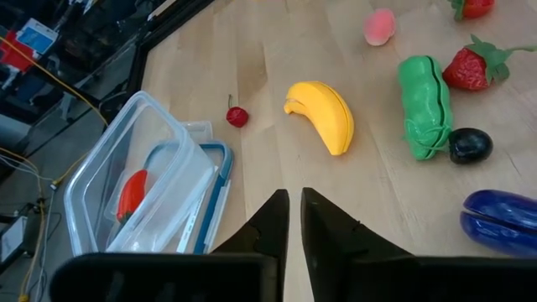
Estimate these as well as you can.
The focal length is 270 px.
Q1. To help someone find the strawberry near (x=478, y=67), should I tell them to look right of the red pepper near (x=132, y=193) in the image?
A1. Yes.

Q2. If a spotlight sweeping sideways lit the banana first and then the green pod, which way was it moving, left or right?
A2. Right.

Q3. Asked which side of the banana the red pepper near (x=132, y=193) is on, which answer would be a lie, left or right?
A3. Right.

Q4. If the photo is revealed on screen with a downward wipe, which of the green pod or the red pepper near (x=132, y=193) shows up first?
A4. The green pod.

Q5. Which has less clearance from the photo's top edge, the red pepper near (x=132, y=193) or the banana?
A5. The banana.

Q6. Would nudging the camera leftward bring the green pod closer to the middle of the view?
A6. No.

